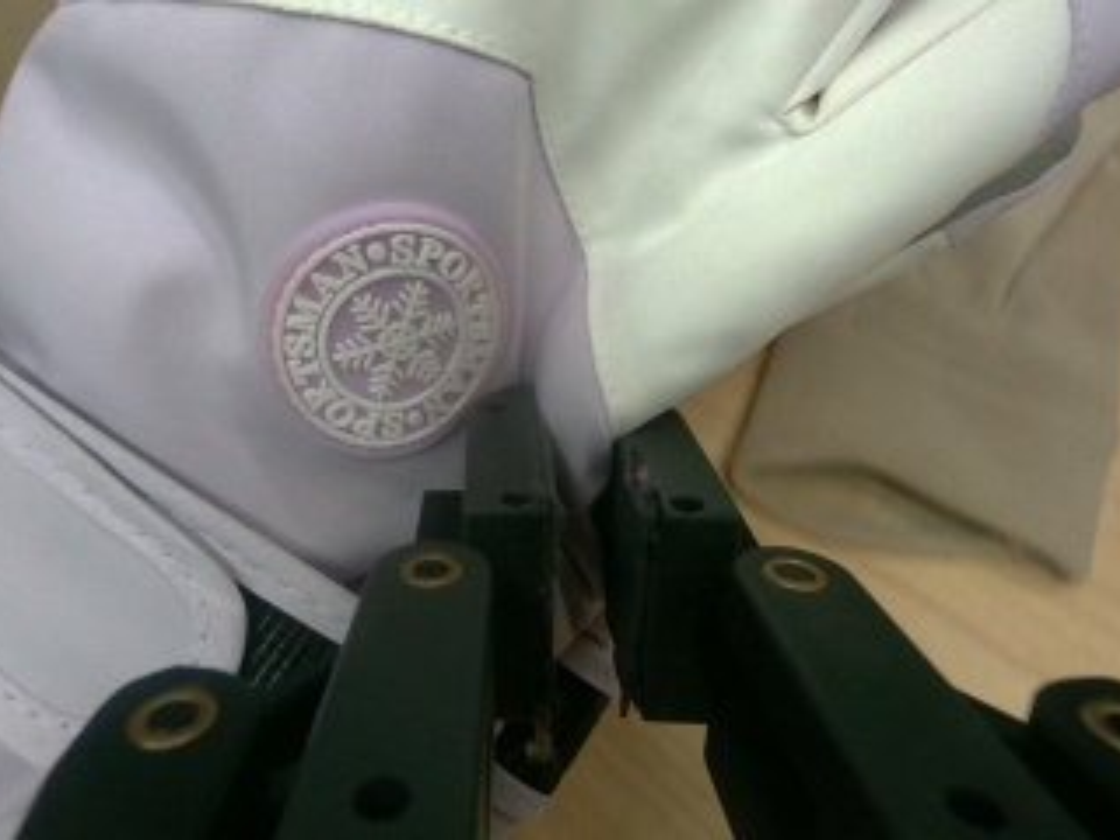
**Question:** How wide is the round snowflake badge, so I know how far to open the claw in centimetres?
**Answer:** 2.6 centimeters

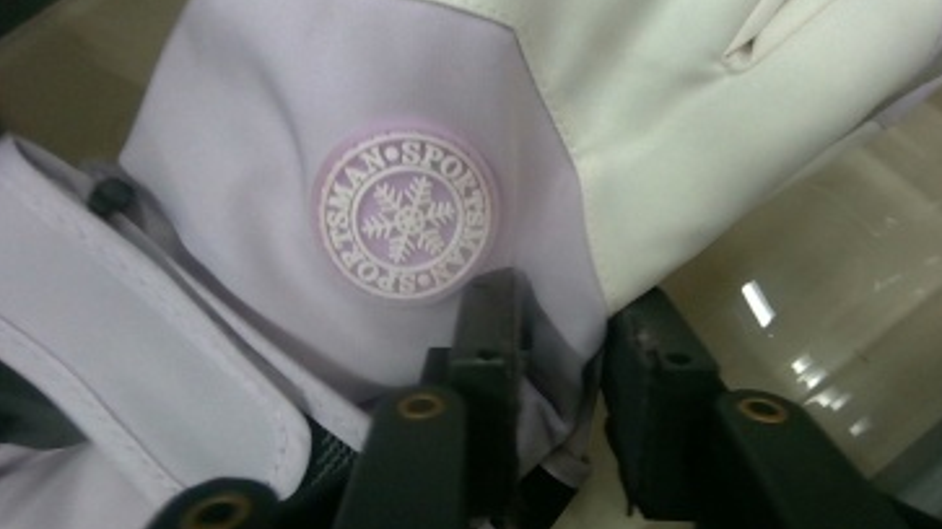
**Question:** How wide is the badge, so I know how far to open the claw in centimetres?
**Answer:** 2.6 centimeters

